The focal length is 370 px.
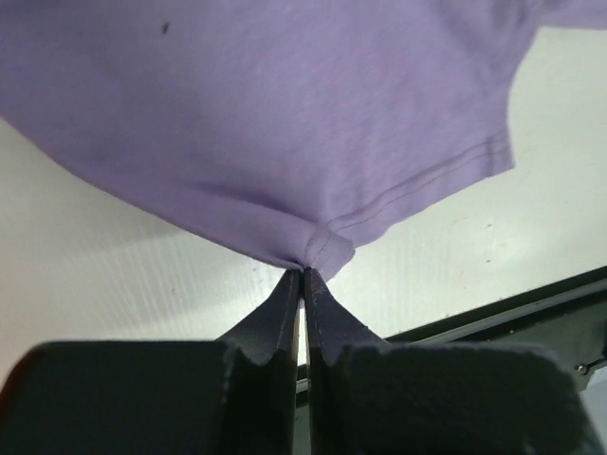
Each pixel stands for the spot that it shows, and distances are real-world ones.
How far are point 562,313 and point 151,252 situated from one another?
12.39 inches

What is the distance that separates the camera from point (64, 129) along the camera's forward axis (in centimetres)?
13.3

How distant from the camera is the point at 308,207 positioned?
0.177 meters

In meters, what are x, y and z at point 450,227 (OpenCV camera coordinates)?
(0.087, -0.003, 0.212)

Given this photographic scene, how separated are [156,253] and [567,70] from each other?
0.708 feet

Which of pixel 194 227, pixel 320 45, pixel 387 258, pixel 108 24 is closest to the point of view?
pixel 108 24

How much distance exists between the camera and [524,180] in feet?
0.685

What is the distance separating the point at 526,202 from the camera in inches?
8.58

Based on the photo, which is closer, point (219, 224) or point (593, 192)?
point (219, 224)

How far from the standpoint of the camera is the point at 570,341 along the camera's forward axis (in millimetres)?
318

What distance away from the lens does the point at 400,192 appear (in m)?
0.188

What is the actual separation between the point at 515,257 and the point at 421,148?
0.394 ft

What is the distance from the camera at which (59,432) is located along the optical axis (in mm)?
29

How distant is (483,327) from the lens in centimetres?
27.2

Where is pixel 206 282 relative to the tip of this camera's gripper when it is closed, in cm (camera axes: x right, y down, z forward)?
(-4.4, 0.7, 3.2)

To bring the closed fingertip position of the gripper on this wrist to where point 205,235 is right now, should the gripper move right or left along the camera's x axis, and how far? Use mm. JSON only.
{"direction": "left", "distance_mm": 41}

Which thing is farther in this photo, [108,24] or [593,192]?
[593,192]

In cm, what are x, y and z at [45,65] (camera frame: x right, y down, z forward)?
(-8.4, -5.6, 12.2)

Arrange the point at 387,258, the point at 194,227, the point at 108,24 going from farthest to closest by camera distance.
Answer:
the point at 387,258
the point at 194,227
the point at 108,24

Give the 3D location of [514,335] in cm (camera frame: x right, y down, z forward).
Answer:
(17.1, 8.1, 29.0)

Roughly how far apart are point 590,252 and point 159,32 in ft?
1.000

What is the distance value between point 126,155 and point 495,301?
0.824 ft

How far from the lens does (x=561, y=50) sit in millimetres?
172

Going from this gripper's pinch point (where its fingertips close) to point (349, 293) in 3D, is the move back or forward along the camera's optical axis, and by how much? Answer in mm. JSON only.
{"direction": "forward", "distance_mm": 65}

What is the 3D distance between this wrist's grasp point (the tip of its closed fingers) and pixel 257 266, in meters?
0.042

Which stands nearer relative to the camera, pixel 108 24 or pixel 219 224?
pixel 108 24

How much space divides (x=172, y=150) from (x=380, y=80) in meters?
0.091
